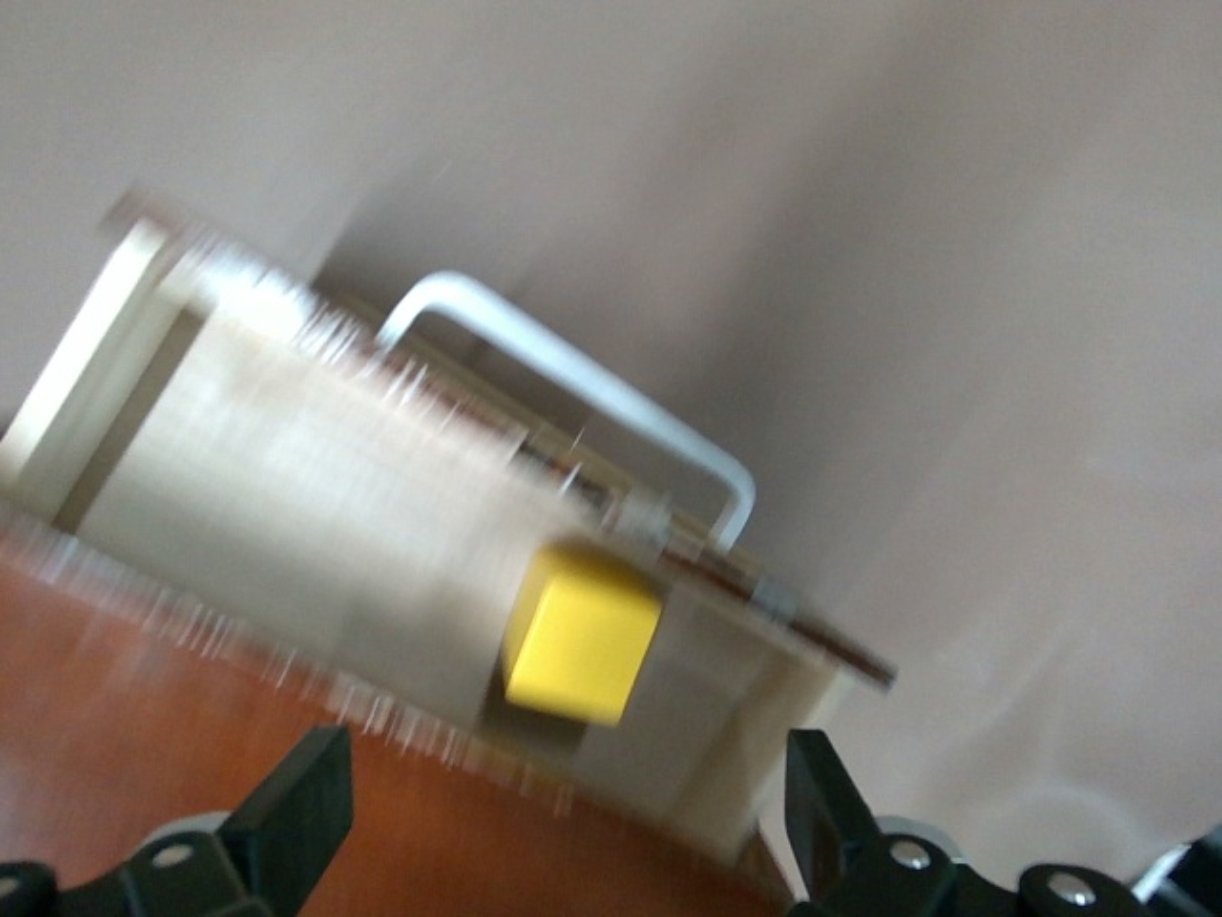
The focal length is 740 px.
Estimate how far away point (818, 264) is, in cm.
45.5
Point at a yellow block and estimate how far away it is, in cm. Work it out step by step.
Location: (583, 633)
Endpoints: (514, 610), (644, 660)
Size in the image = sqrt((644 - 514)**2 + (660 - 610)**2) = 139 px
Real size ~ 6.0 cm
Distance from the camera = focal length * real size / size in the image = 740 * 6.0 / 139 = 31.9 cm
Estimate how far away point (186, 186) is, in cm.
38.1
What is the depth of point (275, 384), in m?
0.31
